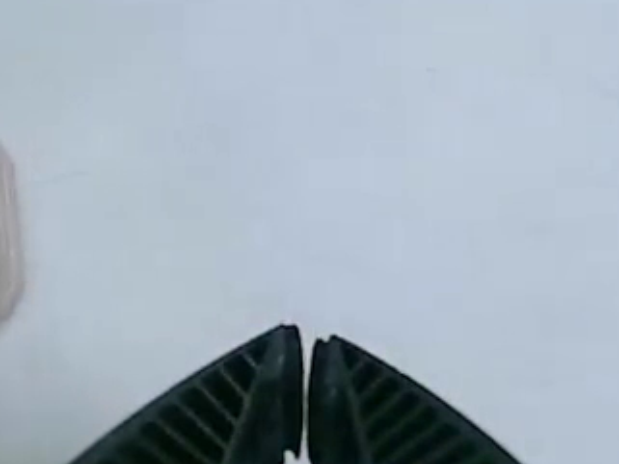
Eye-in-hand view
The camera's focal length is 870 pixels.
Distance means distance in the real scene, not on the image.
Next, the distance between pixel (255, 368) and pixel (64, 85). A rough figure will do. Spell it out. Twenty-two centimetres.
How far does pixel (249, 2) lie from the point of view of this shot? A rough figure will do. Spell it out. Thirty-two centimetres.
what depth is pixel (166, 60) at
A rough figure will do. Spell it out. Thirty-two centimetres.
